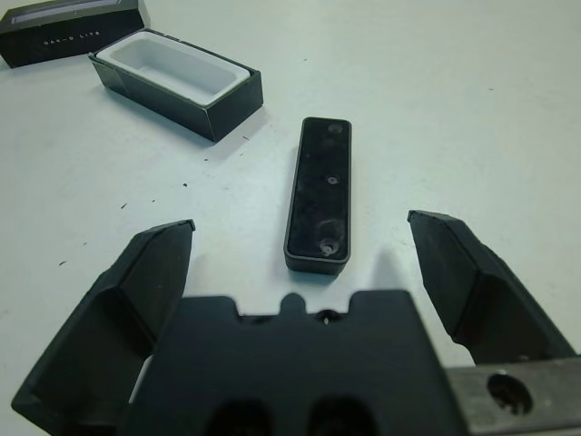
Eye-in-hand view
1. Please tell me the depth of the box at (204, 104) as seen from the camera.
0.146 m
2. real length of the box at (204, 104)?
0.111 m
